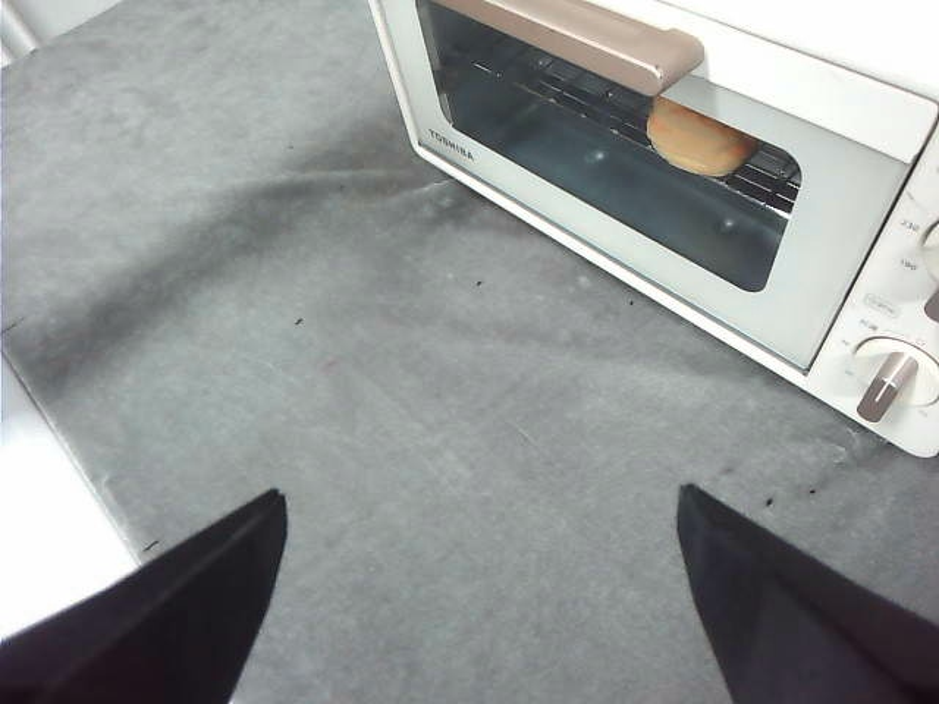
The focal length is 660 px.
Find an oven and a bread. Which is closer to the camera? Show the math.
Oven: pixel (819, 211), depth ≈ 25.6 cm
Bread: pixel (696, 143), depth ≈ 29.9 cm
Compare the depths: 25.6 < 29.9
Answer: oven
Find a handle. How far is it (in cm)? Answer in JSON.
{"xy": [643, 57], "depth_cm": 23.5}
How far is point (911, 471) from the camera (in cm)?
33.4
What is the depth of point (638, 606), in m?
0.318
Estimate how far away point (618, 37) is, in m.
0.245
